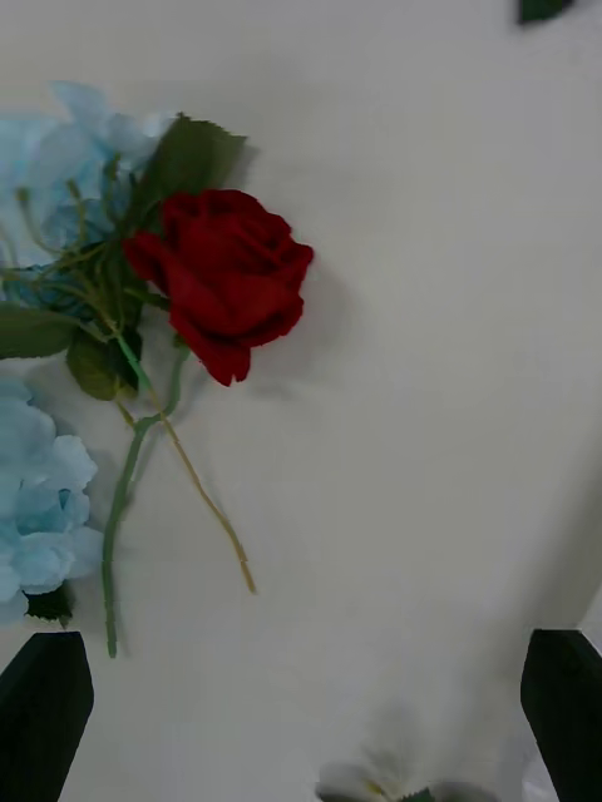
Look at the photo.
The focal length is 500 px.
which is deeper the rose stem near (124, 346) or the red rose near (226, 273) The rose stem is the more distant one.
